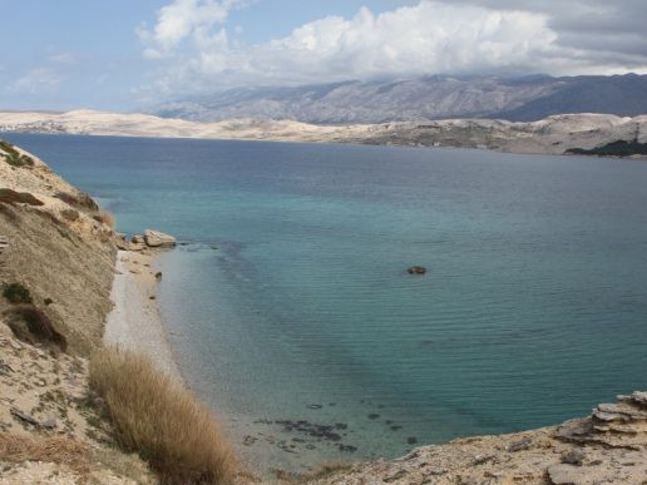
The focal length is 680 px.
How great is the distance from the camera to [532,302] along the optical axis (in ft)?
142

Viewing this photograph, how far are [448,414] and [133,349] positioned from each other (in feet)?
48.3

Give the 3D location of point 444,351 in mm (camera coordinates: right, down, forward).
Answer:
(6199, 5557, 34426)

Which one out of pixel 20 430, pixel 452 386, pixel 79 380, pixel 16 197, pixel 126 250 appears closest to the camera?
pixel 20 430

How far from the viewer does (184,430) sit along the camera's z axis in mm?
17302

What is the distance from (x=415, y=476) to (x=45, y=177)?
5193 cm

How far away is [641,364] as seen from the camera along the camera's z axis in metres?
32.2

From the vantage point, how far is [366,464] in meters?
21.9

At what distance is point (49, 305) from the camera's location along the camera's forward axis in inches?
1207

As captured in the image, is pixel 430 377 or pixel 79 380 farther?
pixel 430 377

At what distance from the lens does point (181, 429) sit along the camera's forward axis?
1731 cm

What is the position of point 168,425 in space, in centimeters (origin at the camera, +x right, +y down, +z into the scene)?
(-382, 454, 1746)

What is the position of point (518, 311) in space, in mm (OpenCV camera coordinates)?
(12072, 4269, 41269)

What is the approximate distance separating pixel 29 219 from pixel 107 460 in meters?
28.4

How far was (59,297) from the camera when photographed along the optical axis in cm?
3351

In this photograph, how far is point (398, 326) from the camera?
39.0m

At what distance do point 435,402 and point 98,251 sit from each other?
29.4 meters

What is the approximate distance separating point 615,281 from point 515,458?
3506 centimetres

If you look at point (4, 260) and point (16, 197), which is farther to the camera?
point (16, 197)

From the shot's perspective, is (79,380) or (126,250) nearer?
(79,380)

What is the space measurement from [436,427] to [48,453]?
16.1 meters

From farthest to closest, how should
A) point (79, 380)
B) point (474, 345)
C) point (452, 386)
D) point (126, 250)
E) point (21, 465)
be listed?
point (126, 250)
point (474, 345)
point (452, 386)
point (79, 380)
point (21, 465)

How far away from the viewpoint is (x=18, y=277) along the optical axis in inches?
1213
